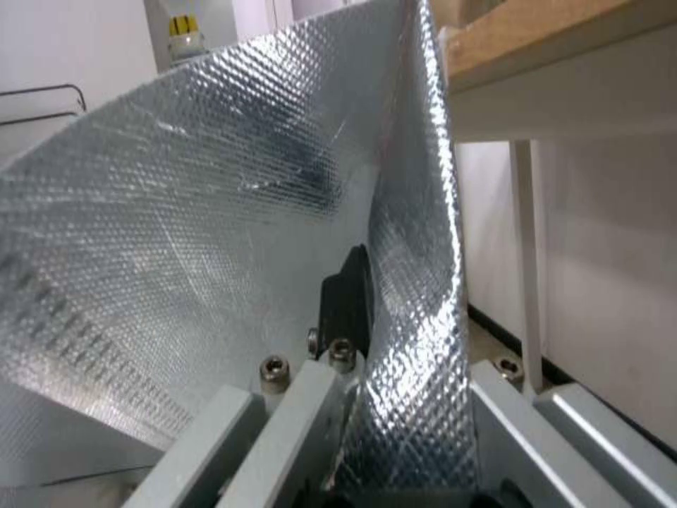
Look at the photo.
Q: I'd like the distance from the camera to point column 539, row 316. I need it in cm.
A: About 106.0 cm from the camera.
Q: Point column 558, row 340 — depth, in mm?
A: The depth is 1044 mm.
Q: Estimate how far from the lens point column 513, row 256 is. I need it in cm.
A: Roughly 118.6 cm.
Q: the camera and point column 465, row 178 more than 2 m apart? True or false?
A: false
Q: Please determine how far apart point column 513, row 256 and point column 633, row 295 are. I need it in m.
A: I get 0.403 m.
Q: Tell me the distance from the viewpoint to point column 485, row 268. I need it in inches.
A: It's roughly 53.3 in from the lens.
